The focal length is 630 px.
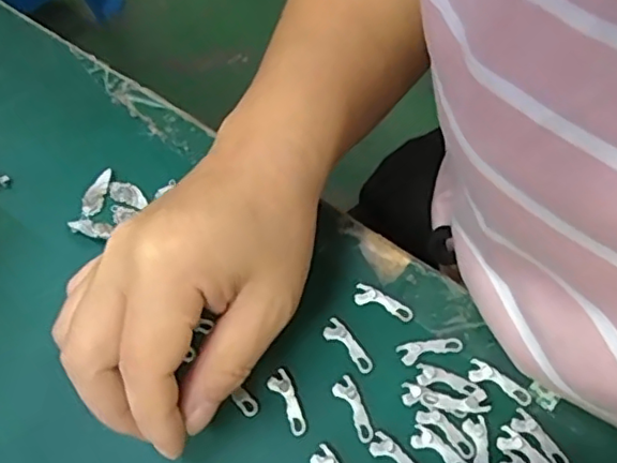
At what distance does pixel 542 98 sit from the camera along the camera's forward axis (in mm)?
196

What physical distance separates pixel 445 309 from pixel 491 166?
89 millimetres

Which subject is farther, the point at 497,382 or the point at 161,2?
the point at 161,2

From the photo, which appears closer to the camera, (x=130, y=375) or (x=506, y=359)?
(x=130, y=375)

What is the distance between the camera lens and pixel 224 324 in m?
0.237

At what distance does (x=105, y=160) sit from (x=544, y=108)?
239 mm

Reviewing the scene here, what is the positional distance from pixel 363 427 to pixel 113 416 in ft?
0.336

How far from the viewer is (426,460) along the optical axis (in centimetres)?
26.0

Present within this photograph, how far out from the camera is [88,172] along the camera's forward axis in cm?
34.4

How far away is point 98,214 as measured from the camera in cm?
33.1

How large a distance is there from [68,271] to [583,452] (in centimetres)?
25.3

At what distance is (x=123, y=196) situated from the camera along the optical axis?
1.099 ft

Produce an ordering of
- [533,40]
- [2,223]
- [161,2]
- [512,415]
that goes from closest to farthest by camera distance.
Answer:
[533,40], [512,415], [2,223], [161,2]

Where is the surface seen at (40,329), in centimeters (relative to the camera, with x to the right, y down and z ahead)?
(-12.9, 4.7, 30.9)

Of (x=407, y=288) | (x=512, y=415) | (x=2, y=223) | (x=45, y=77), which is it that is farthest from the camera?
(x=45, y=77)

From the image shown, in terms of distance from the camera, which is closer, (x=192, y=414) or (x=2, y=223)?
(x=192, y=414)

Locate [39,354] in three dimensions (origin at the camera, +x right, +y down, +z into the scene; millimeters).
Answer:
(-127, 58, 303)

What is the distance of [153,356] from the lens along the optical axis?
217mm

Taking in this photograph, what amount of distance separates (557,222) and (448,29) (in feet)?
0.263

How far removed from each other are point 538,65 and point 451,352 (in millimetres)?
135

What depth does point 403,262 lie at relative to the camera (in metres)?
0.305

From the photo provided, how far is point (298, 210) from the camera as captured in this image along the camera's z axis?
0.245 meters

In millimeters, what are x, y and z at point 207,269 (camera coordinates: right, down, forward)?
(-35, 13, 218)
